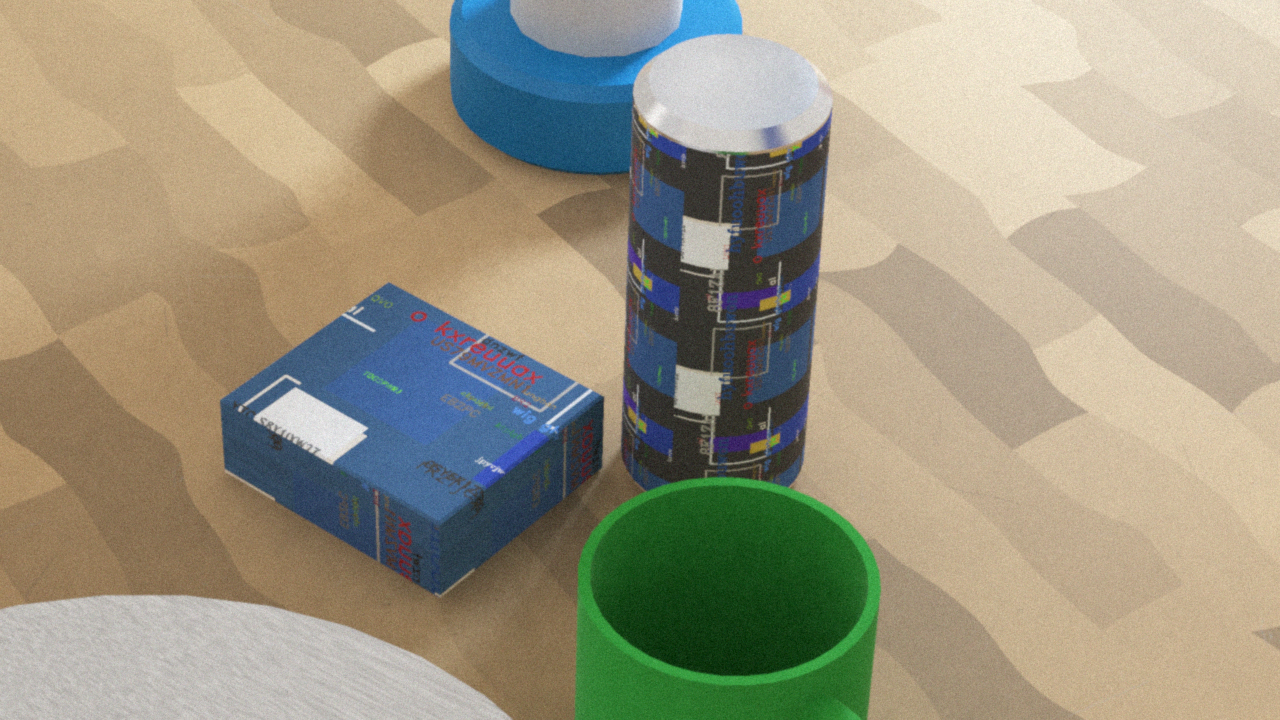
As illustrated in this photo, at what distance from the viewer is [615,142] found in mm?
1030

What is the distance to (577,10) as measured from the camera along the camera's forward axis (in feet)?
3.354

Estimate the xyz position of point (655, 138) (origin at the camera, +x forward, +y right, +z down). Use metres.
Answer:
(0.840, 0.004, -0.058)

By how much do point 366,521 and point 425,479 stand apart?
0.022 meters

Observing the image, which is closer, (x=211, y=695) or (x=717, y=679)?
(x=717, y=679)

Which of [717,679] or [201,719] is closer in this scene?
[717,679]

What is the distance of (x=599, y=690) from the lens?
77.9cm

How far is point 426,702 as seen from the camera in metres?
0.828

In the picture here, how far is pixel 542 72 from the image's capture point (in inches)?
40.35

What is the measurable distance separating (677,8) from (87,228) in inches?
7.96

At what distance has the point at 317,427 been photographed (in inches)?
35.31

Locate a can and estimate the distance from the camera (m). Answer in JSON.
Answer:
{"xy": [723, 260], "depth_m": 0.853}

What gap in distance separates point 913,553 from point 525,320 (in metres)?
0.151

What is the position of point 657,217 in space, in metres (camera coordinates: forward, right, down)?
(0.854, 0.005, -0.038)

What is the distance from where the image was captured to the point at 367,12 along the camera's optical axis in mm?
1112

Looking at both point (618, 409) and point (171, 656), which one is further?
point (618, 409)

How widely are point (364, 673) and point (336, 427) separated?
8.9 cm

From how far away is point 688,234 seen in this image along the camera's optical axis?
0.850 m
